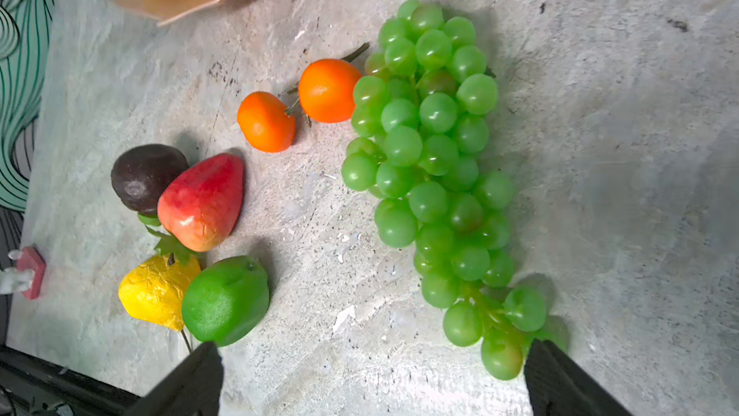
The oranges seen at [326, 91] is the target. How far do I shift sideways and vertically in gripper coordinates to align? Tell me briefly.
Shift 2.6 cm left and 2.7 cm up.
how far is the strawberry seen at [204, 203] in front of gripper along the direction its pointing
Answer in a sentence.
Counting only the direction the gripper points, the strawberry seen at [204, 203] is ahead of the jaw tips by 15.7 cm.
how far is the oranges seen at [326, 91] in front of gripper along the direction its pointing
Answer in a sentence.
Counting only the direction the gripper points, the oranges seen at [326, 91] is ahead of the jaw tips by 14.7 cm.
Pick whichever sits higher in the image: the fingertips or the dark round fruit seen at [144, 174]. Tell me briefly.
In the image, the dark round fruit seen at [144, 174] appears higher than the fingertips.
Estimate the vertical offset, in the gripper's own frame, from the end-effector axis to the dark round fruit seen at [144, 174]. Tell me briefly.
Shift 5.1 cm down.
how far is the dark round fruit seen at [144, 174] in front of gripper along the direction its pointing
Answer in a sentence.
Counting only the direction the gripper points, the dark round fruit seen at [144, 174] is ahead of the jaw tips by 19.1 cm.
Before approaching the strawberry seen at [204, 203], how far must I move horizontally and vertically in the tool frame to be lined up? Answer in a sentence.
It's 12.2 cm left and 5.5 cm down in the gripper's frame.
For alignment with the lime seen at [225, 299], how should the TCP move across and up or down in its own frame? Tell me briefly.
It's 9.5 cm left and 9.1 cm down.
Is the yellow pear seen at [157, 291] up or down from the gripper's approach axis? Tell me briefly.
It's down in the gripper's frame.
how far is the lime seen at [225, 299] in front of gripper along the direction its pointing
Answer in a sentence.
Counting only the direction the gripper points, the lime seen at [225, 299] is ahead of the jaw tips by 10.5 cm.
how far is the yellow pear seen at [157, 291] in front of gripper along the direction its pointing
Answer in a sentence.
Counting only the direction the gripper points, the yellow pear seen at [157, 291] is ahead of the jaw tips by 13.4 cm.
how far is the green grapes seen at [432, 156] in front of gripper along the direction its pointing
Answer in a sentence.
Counting only the direction the gripper points, the green grapes seen at [432, 156] is ahead of the jaw tips by 8.2 cm.
